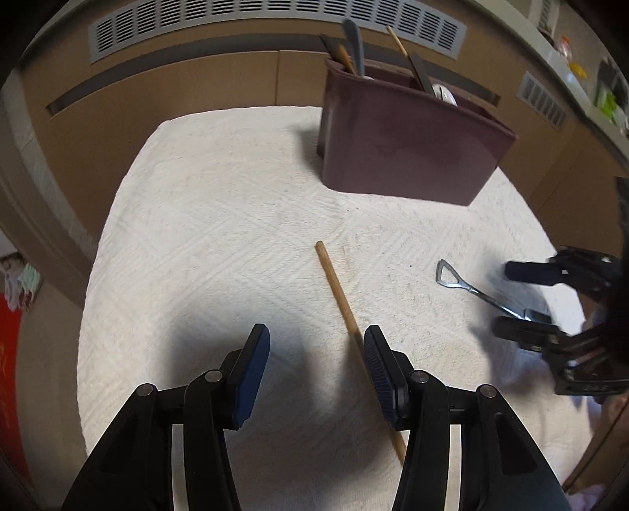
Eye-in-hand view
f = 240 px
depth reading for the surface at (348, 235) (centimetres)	18.0
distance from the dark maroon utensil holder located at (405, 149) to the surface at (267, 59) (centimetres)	25.6
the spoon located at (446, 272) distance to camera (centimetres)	17.5
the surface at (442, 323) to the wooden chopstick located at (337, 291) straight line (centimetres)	7.9
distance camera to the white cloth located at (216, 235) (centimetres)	16.4
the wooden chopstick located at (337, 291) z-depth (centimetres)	15.2
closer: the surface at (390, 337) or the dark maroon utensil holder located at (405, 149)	surface at (390, 337)
